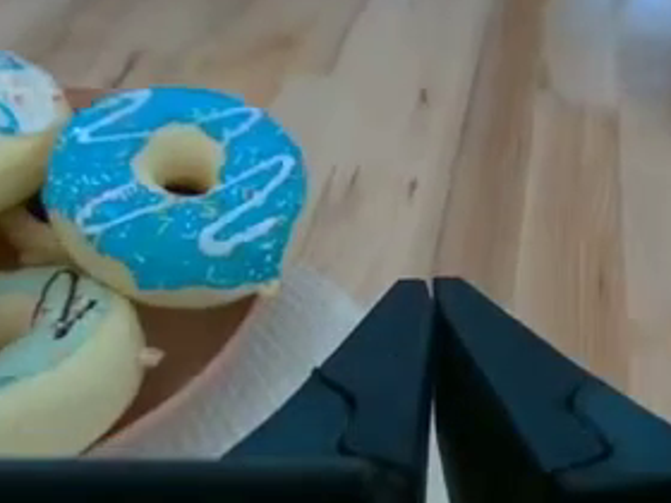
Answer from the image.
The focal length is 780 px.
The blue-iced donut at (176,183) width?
7.5 centimetres.
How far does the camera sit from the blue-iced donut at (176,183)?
24.9 centimetres.
